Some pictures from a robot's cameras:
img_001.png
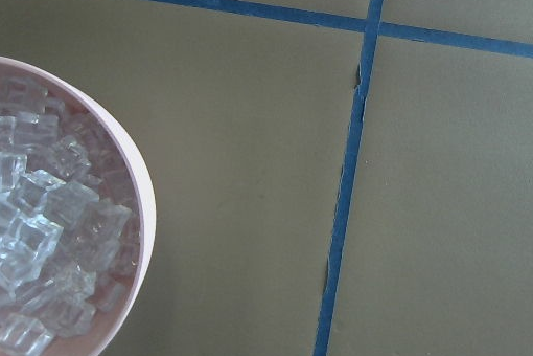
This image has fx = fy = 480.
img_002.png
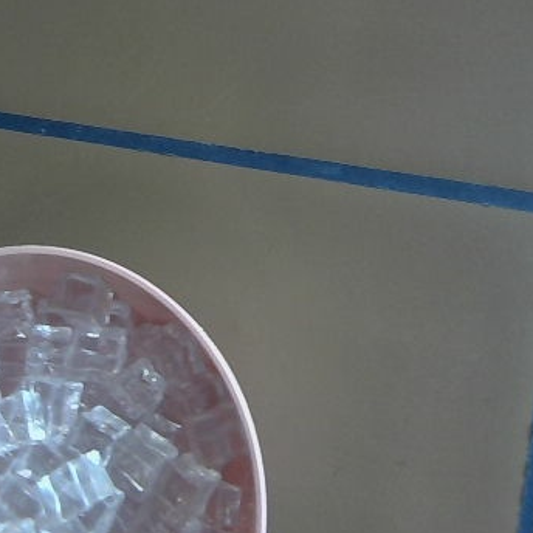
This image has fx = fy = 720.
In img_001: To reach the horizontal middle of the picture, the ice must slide right.
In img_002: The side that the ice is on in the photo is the left.
